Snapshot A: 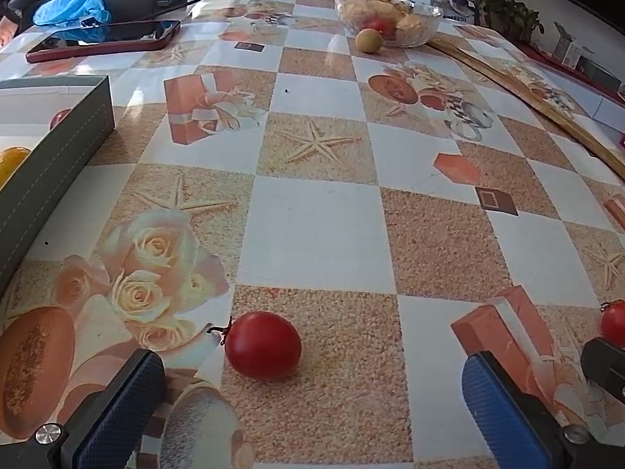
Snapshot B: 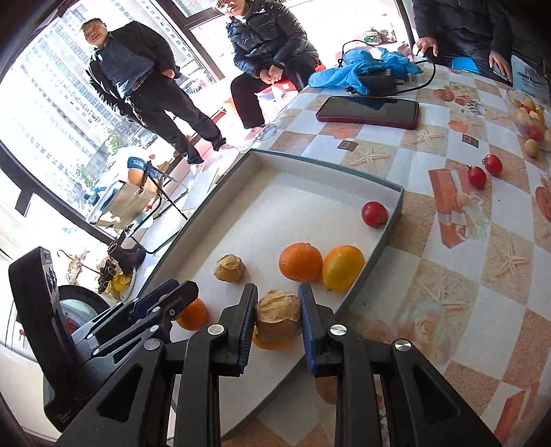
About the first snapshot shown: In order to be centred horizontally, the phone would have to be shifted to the right.
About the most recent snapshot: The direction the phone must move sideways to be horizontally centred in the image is left.
